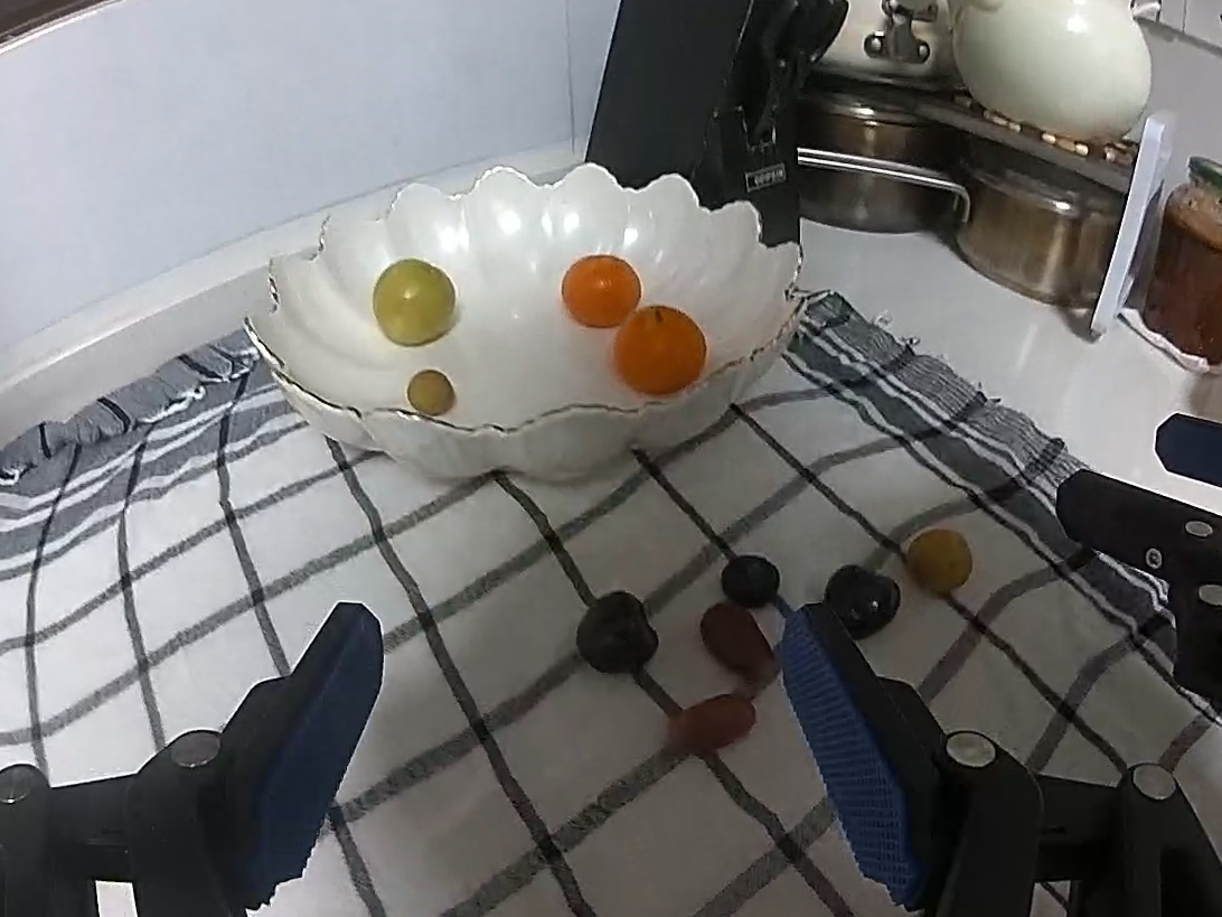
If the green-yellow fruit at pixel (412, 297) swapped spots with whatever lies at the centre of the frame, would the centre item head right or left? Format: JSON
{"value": "left"}
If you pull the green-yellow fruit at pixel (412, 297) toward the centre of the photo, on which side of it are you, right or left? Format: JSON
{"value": "right"}
